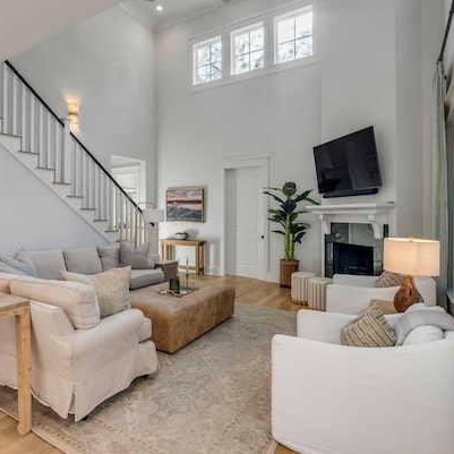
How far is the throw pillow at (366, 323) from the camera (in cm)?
195.4
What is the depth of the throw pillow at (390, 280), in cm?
337.3
